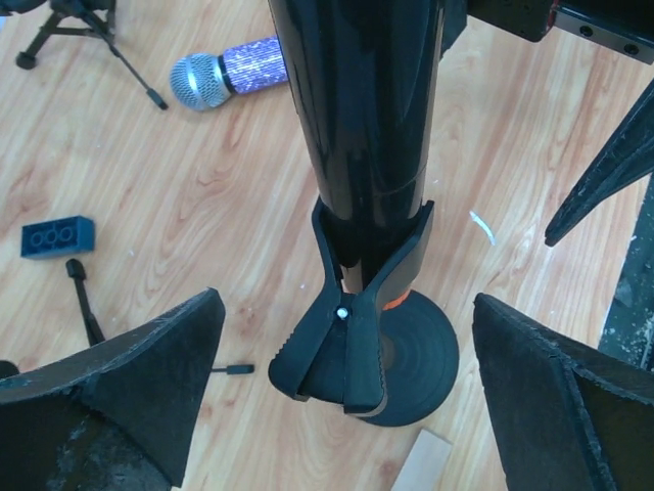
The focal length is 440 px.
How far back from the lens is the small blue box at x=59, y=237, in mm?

418mm

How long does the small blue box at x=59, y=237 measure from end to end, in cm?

7.1cm

